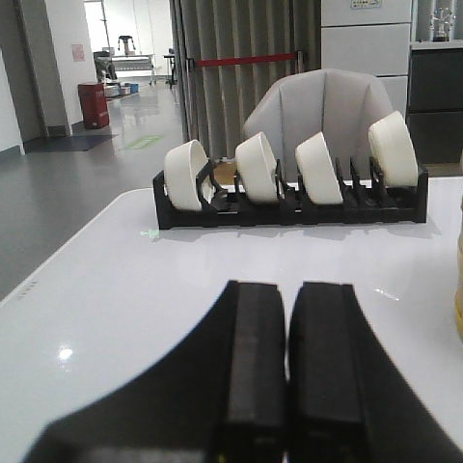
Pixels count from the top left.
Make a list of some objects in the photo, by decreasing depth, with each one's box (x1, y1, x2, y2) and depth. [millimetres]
1. gray chair: [244, 68, 393, 181]; 1515 mm
2. black rack: [152, 157, 428, 230]; 720 mm
3. white cup: [164, 140, 215, 211]; 701 mm
4. white cup: [235, 132, 278, 204]; 699 mm
5. white cup: [295, 132, 342, 205]; 685 mm
6. white cup: [368, 111, 419, 187]; 685 mm

